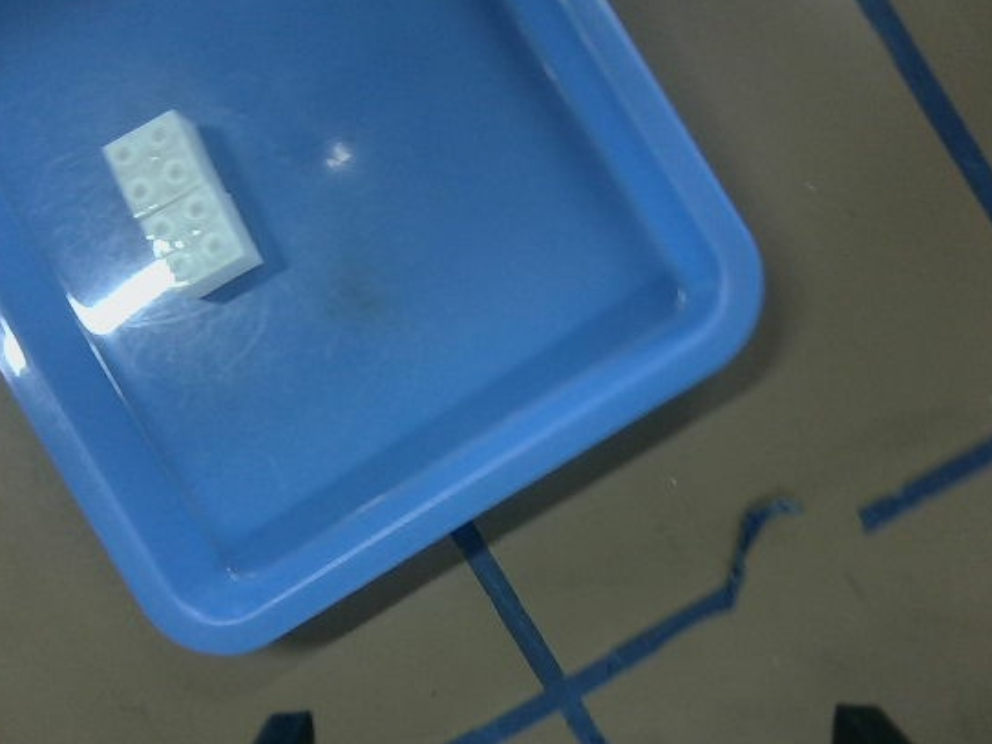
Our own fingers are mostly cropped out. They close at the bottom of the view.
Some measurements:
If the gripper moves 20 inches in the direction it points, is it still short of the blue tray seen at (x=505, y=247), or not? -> no
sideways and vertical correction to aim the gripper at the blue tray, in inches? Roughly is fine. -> left by 1 inch, then up by 4 inches
